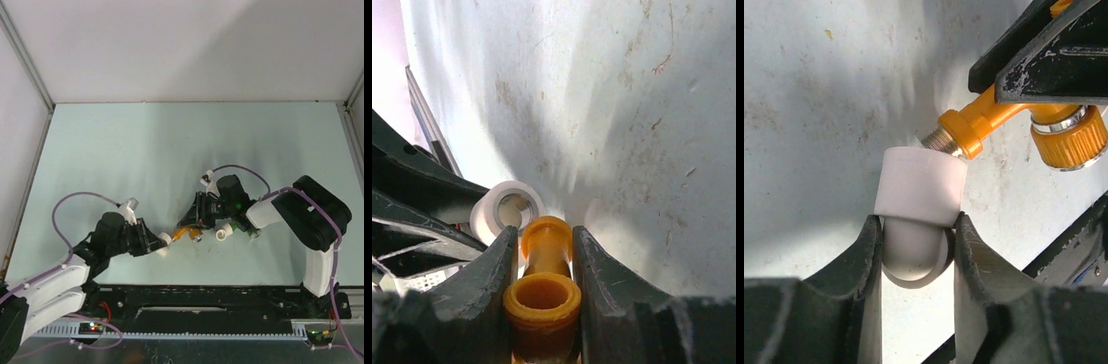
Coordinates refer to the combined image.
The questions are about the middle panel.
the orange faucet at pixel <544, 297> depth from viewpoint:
0.106 metres
